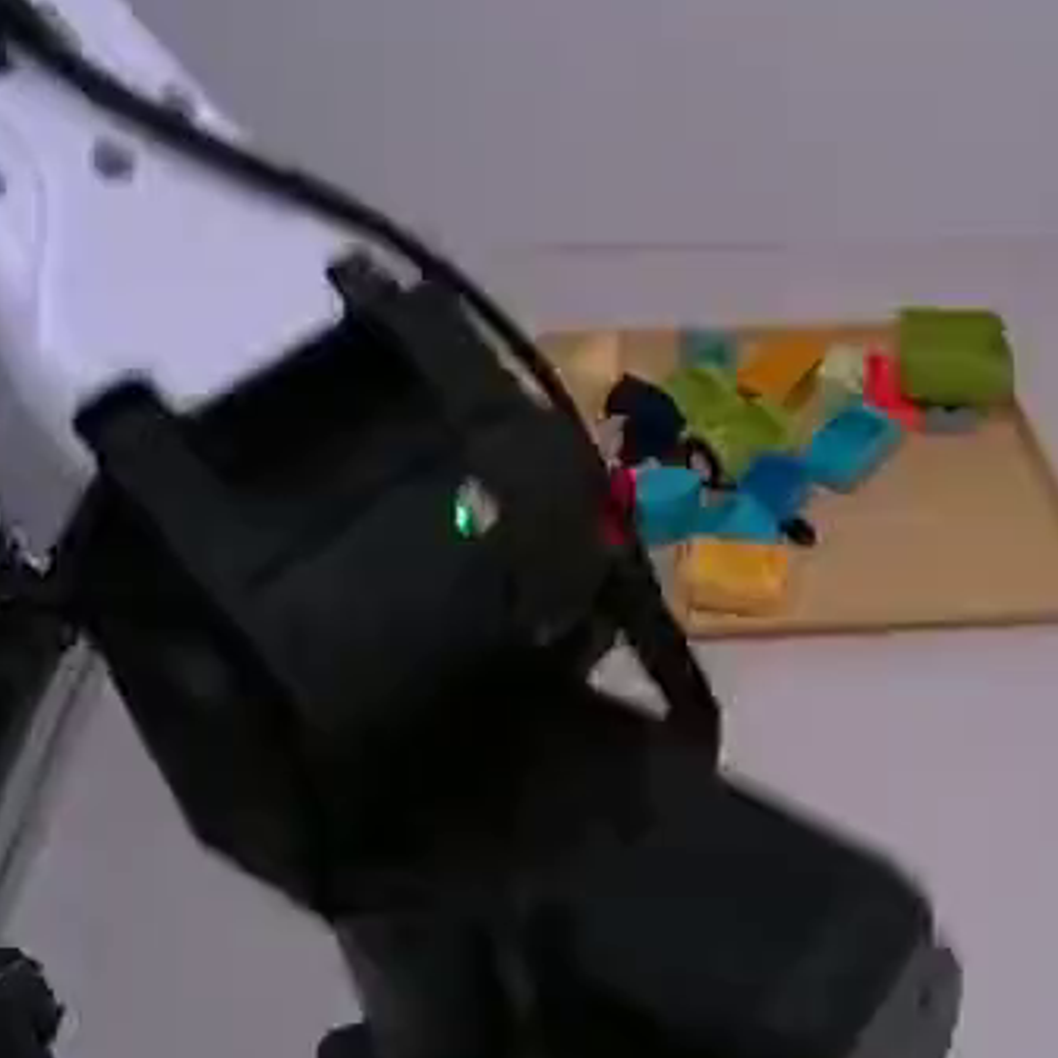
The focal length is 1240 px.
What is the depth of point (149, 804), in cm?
53.9
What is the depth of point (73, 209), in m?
0.177
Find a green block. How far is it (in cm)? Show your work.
Pixel: (955, 354)
Edge pixels: (898, 357), (1012, 357)
Size in pixels = 1012 − 898 = 114 px
True size ≈ 6.5 cm
Depth = focal length × true size / size in pixels = 1240 × 6.5 / 114 = 70.7 cm
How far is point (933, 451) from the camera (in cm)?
72.0
